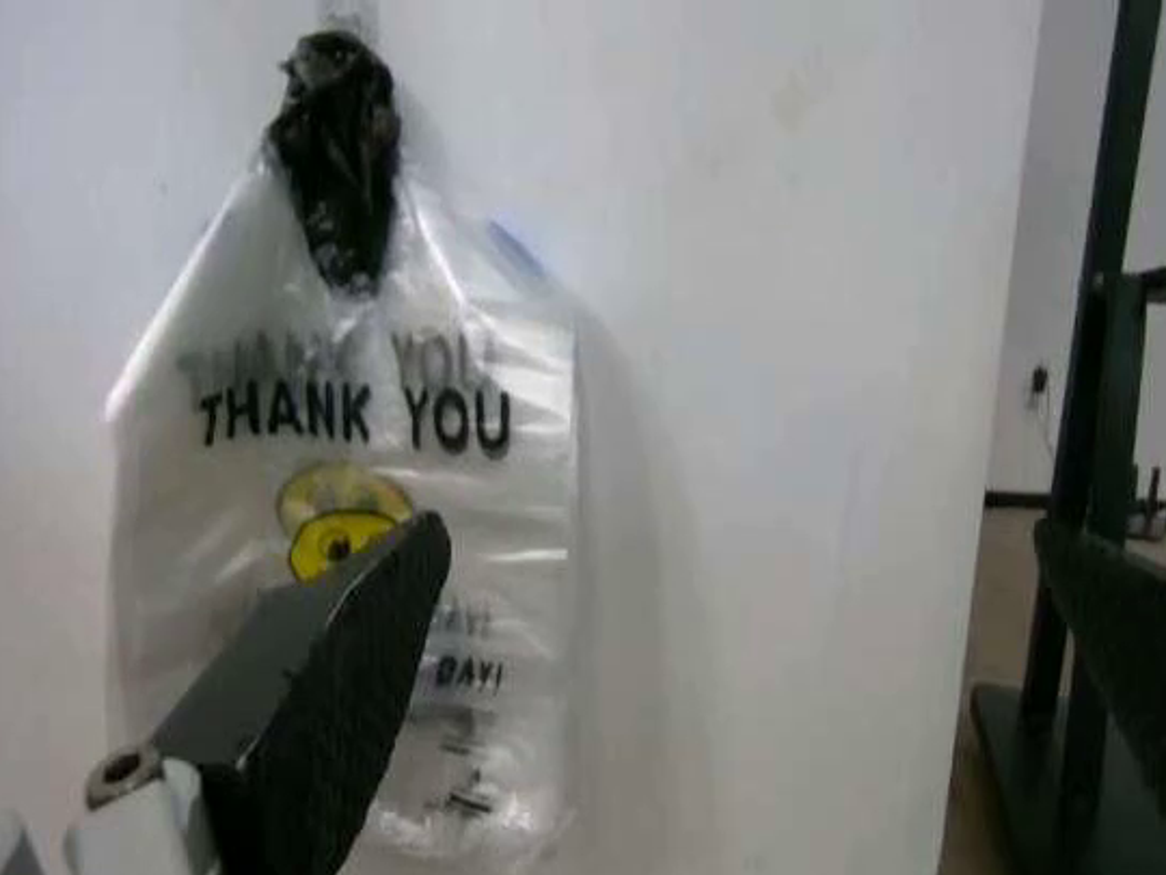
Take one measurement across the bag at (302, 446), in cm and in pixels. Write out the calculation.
Actual size ≈ 27.2 cm
Endpoints: (114, 440), (576, 455)
Size in pixels = √((576 − 114)² + (455 − 440)²) = 462 px
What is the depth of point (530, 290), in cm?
47.4
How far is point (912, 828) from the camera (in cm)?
63.0
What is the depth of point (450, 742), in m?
0.51
